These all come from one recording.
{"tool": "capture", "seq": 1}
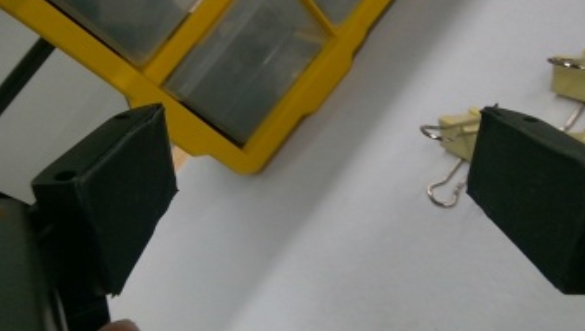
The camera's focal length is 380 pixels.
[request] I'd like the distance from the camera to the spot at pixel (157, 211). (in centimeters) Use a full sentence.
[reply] As far as I can tell, the spot at pixel (157, 211) is 9.5 cm from the camera.
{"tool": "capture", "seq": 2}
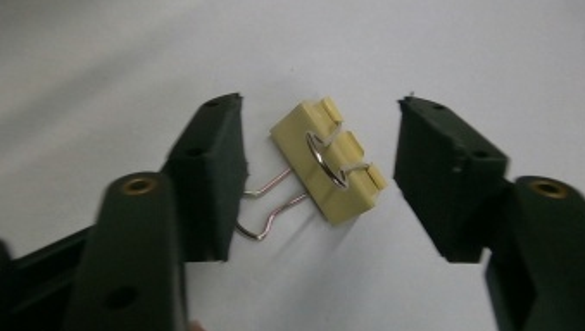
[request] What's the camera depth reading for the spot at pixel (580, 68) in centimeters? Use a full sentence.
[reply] As far as I can tell, the spot at pixel (580, 68) is 21.6 cm from the camera.
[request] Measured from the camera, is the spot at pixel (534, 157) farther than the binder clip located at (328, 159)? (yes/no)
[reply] yes
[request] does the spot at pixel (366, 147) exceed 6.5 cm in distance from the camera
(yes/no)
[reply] yes
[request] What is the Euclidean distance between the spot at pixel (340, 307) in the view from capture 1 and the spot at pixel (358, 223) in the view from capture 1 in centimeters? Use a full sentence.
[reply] The vector from the spot at pixel (340, 307) in the view from capture 1 to the spot at pixel (358, 223) in the view from capture 1 has a length of 5.0 cm.
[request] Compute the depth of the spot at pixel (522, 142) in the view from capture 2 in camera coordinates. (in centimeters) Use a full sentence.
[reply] The spot at pixel (522, 142) in the view from capture 2 is at a depth of 18.3 cm.
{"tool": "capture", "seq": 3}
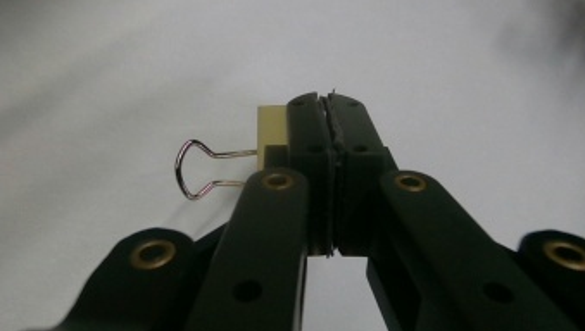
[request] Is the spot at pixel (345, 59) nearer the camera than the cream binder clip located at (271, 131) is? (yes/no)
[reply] no
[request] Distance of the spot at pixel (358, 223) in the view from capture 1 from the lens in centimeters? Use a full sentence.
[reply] The distance from the camera to the spot at pixel (358, 223) in the view from capture 1 is 22.5 cm.
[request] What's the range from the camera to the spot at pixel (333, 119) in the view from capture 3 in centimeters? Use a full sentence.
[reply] Seen from the camera, the spot at pixel (333, 119) in the view from capture 3 lies at a depth of 10.8 cm.
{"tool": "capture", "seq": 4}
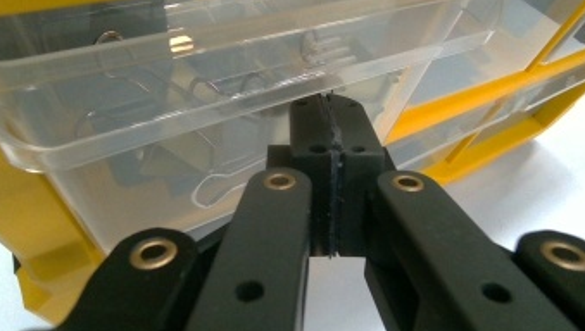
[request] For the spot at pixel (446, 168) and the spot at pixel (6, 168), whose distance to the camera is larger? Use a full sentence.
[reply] Between the spot at pixel (446, 168) and the spot at pixel (6, 168), the greater distance from the camera belongs to the spot at pixel (446, 168).
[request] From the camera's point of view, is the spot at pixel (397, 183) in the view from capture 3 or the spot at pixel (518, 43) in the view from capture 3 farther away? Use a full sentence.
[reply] Comparing the spot at pixel (397, 183) in the view from capture 3 and the spot at pixel (518, 43) in the view from capture 3, the more distant object is the spot at pixel (518, 43) in the view from capture 3.
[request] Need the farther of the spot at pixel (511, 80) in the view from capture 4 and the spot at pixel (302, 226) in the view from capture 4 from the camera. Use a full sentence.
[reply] Between the spot at pixel (511, 80) in the view from capture 4 and the spot at pixel (302, 226) in the view from capture 4, the one lying at greater depth is the spot at pixel (511, 80) in the view from capture 4.
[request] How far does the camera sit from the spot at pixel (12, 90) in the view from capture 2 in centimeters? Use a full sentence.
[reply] The distance from the camera to the spot at pixel (12, 90) in the view from capture 2 is 11.6 cm.
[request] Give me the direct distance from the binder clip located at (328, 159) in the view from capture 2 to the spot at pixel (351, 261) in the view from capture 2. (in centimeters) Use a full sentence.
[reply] distance from the binder clip located at (328, 159) in the view from capture 2 to the spot at pixel (351, 261) in the view from capture 2 is roughly 4.1 cm
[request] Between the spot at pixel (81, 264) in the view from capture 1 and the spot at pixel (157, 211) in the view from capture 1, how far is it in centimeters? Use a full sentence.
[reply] Between the spot at pixel (157, 211) in the view from capture 1 and the spot at pixel (81, 264) in the view from capture 1, the distance is 2.4 cm.
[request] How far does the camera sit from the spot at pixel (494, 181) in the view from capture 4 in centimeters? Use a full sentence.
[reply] The spot at pixel (494, 181) in the view from capture 4 appears at a camera distance of 32.5 cm.
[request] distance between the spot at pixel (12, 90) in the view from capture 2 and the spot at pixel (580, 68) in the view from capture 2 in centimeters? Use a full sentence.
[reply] The spot at pixel (580, 68) in the view from capture 2 lies at a distance from the spot at pixel (12, 90) in the view from capture 2 of about 27.8 cm.
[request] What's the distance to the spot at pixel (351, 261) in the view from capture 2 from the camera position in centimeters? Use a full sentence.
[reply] The z-distance from the camera to the spot at pixel (351, 261) in the view from capture 2 is 13.8 cm.
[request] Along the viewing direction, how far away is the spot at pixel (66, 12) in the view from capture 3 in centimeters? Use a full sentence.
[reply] The camera is separated from the spot at pixel (66, 12) in the view from capture 3 by 14.8 cm.
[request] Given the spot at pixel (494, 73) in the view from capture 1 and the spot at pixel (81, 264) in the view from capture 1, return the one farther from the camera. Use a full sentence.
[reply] Of the spot at pixel (494, 73) in the view from capture 1 and the spot at pixel (81, 264) in the view from capture 1, the camera is farther from the spot at pixel (494, 73) in the view from capture 1.
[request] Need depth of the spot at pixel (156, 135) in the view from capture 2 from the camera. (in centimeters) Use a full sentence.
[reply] The range from the camera to the spot at pixel (156, 135) in the view from capture 2 is 12.6 cm.
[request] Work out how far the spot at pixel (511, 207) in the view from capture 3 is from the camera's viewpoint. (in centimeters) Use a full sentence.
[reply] As far as I can tell, the spot at pixel (511, 207) in the view from capture 3 is 21.1 cm from the camera.
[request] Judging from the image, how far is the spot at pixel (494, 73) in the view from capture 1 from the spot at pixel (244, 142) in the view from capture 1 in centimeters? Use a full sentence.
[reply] A string stretched from the spot at pixel (494, 73) in the view from capture 1 to the spot at pixel (244, 142) in the view from capture 1 would measure 18.2 cm.
